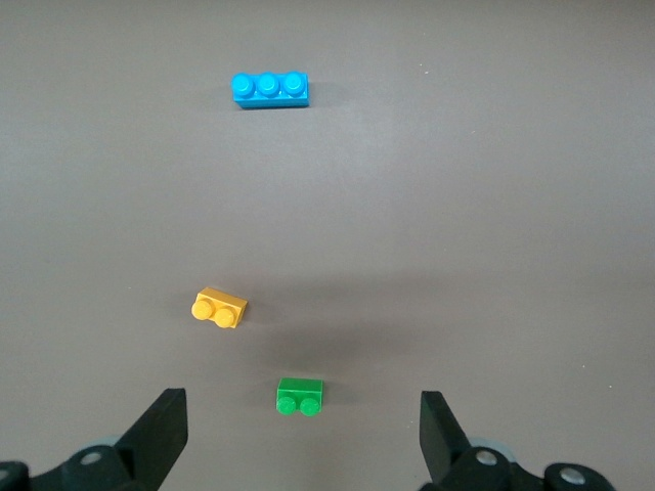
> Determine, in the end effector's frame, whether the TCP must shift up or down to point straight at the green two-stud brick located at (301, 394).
Move down.
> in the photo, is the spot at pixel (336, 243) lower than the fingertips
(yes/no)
No.
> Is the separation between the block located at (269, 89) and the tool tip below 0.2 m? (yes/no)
no
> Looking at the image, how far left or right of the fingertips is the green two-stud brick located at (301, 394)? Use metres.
Probably 0.031 m left.
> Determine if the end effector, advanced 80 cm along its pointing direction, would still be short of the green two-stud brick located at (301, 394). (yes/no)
no
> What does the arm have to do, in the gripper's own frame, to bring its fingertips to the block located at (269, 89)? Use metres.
Go 0.065 m left, 0.230 m up and 0.343 m forward.
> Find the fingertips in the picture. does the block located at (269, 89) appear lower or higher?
The block located at (269, 89) is higher in the picture.
